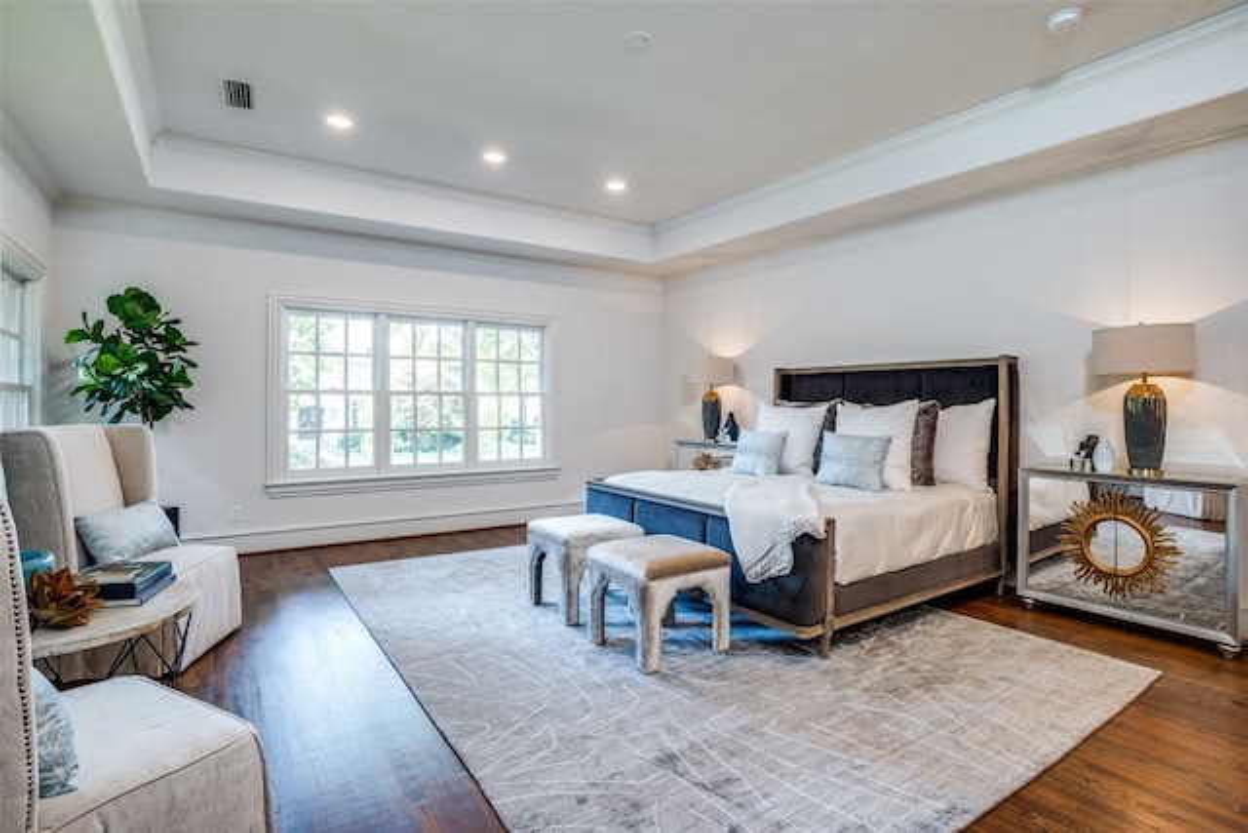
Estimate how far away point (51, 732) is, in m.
1.221
